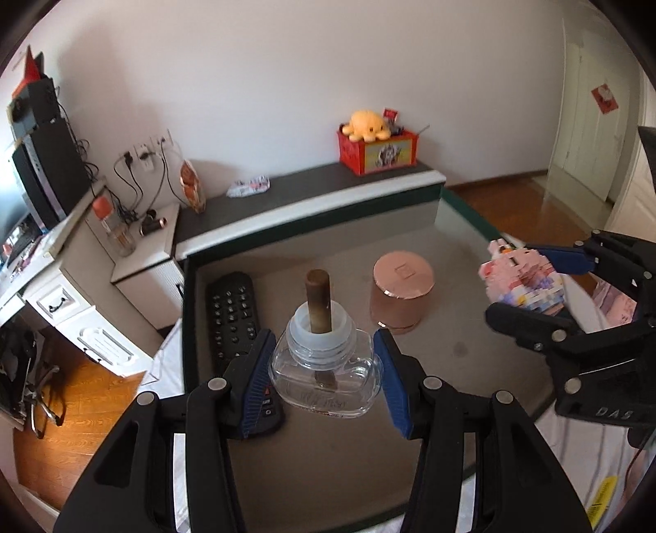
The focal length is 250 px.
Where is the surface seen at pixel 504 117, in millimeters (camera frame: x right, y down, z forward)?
(1387, -1159, 1279)

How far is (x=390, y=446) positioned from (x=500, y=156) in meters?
2.264

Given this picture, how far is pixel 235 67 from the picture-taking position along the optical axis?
0.718m

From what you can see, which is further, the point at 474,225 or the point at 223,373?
the point at 474,225

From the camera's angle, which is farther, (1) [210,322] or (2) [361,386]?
(1) [210,322]

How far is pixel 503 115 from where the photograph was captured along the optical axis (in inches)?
49.57

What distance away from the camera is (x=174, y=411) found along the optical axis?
6.3 cm

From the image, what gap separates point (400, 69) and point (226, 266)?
1304 millimetres

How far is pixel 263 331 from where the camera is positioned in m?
0.108

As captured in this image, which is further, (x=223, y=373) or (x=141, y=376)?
(x=141, y=376)

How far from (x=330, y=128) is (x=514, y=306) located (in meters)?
1.176

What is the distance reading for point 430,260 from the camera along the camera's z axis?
0.815 feet

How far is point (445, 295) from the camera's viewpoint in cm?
21.7

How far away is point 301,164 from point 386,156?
402mm

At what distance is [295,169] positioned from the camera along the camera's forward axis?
1145 millimetres

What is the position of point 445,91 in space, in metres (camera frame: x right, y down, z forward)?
(0.712, -1.031, 1.055)

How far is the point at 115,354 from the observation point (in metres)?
0.751

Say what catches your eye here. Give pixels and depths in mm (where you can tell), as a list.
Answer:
- clear glass bottle [326, 383]
- black remote [232, 312]: 208 mm
- dark-rimmed tray [472, 207]
- rose-lidded jar [402, 293]: 164 mm
